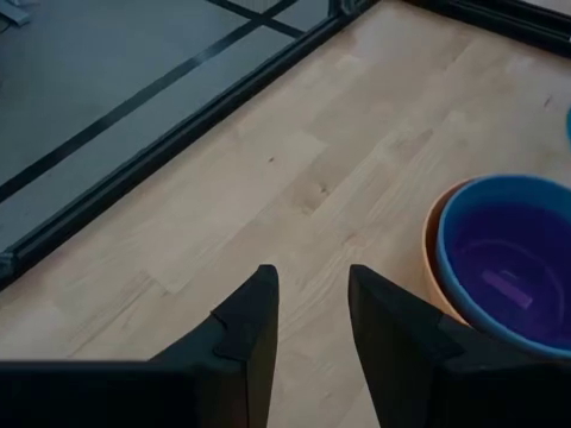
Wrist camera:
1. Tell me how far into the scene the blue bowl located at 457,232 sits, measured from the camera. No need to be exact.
13 inches
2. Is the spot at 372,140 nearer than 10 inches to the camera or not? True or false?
false
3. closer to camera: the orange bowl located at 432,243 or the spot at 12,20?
the orange bowl located at 432,243
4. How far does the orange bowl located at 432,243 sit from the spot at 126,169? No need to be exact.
12 inches
